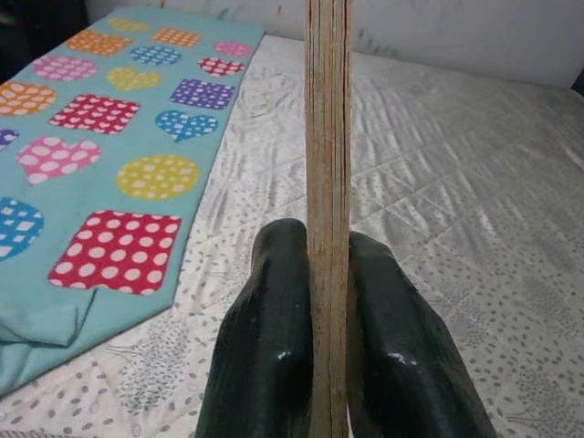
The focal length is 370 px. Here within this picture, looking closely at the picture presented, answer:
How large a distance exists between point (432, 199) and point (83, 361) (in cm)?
61.7

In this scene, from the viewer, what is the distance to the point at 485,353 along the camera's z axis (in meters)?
0.474

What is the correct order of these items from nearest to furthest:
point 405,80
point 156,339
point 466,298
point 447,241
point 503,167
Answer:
point 156,339, point 466,298, point 447,241, point 503,167, point 405,80

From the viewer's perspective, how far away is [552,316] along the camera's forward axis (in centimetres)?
54.1

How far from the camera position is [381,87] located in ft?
3.738

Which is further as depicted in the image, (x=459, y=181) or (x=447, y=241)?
(x=459, y=181)

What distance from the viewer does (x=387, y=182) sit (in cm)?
73.8

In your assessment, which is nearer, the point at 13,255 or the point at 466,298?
the point at 13,255

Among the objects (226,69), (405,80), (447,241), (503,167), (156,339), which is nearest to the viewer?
(156,339)

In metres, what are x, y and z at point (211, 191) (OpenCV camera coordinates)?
(-0.143, -0.048, 0.631)

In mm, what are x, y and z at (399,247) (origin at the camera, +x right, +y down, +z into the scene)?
(167, 46, 599)

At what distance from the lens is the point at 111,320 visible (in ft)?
1.351

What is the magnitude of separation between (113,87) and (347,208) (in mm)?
938

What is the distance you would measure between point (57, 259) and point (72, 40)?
0.782m

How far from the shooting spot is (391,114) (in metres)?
0.991

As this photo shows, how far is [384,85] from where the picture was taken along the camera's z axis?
1157mm

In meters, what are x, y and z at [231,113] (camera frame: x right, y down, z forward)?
(-0.148, -0.244, 0.855)

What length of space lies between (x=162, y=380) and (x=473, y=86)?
1351mm

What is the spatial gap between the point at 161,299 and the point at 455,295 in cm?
40.7

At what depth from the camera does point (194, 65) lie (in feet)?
3.324

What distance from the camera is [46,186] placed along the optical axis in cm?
58.0

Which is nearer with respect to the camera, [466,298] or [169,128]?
[466,298]
